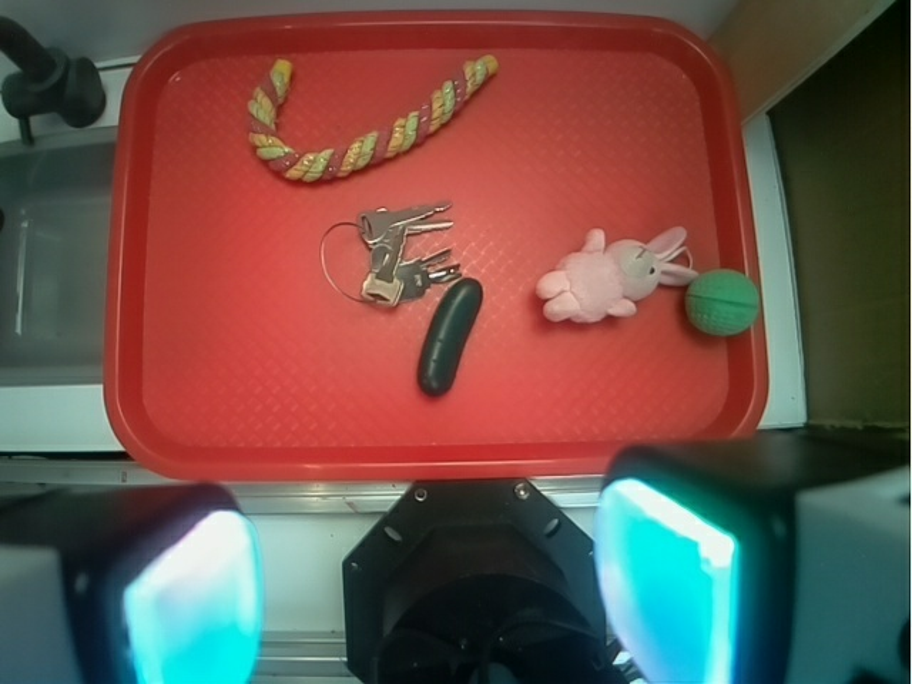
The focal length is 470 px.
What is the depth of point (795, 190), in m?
0.30
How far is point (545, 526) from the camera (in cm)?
24.8
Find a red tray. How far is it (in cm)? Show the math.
Location: (428, 428)
Edges: (109, 249), (753, 241)
Apparent size = sqrt((753 - 109)^2 + (249 - 241)^2) = 644 px
True size: about 40.7 cm
Depth = focal length * true size / apparent size = 470 * 40.7 / 644 = 29.7 cm
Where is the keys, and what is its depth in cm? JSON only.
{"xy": [398, 258], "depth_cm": 28.5}
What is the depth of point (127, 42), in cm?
29.9
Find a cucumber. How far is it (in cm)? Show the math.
Location: (448, 335)
Edges: (427, 393), (468, 278)
Apparent size = sqrt((468 - 427)^2 + (393 - 278)^2) = 122 px
True size: about 7.1 cm
Depth = focal length * true size / apparent size = 470 * 7.1 / 122 = 27.4 cm
